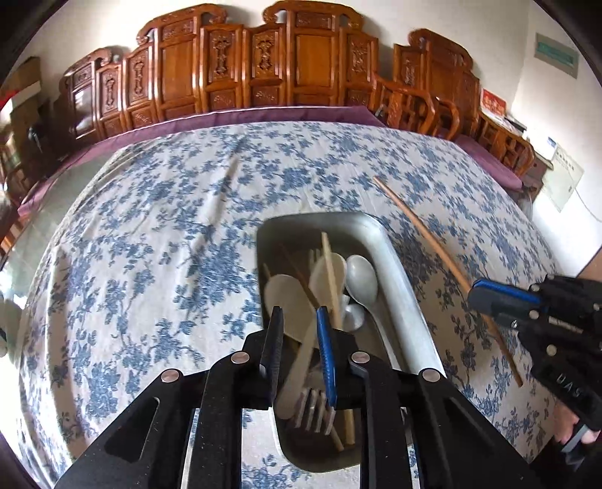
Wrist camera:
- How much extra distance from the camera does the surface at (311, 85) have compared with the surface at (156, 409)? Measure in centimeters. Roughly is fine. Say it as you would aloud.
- Eighty-eight centimetres.
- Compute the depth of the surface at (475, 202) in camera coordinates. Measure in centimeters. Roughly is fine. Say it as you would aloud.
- Thirty-six centimetres.
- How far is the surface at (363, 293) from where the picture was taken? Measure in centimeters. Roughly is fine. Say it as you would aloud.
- Twenty-one centimetres.
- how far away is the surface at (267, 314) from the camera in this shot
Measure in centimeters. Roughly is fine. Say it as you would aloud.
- Seventeen centimetres.
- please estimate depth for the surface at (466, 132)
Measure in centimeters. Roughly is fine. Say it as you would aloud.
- One hundred eight centimetres.
